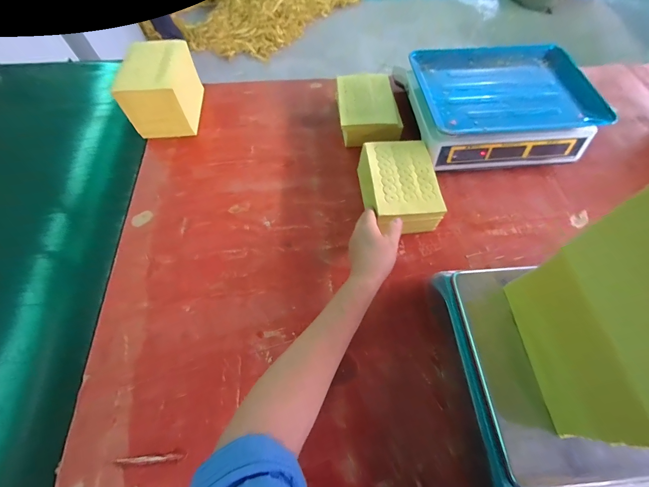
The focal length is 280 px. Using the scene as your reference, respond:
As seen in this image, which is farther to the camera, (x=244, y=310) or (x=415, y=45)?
(x=415, y=45)

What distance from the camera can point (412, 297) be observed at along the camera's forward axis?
44.7 centimetres

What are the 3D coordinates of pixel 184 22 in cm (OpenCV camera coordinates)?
(-104.3, -164.8, 211.1)

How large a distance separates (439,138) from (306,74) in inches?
77.74

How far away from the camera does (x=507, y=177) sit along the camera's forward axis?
56.6 cm

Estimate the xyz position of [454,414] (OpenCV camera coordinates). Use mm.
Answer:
(176, 231, 382)

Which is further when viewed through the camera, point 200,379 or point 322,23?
point 322,23

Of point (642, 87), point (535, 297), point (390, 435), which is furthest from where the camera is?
point (642, 87)

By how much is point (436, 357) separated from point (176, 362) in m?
0.384

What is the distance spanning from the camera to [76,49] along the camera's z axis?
58.71 inches

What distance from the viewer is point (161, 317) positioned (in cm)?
45.4

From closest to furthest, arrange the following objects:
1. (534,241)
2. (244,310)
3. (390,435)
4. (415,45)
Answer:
(390,435)
(244,310)
(534,241)
(415,45)

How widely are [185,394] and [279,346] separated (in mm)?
142

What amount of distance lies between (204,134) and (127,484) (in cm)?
60.8

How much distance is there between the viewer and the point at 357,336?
0.434 meters

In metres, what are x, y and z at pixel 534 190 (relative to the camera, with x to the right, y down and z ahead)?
(0.413, -0.104, 0.558)

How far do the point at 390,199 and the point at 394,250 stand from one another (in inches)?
4.34

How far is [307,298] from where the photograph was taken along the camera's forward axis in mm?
465

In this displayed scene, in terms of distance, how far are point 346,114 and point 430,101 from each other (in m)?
0.159

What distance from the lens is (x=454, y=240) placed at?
1.643 feet

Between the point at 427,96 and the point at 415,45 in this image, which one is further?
the point at 415,45

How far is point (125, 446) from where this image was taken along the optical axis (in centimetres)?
38.0

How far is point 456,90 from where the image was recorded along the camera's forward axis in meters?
0.543
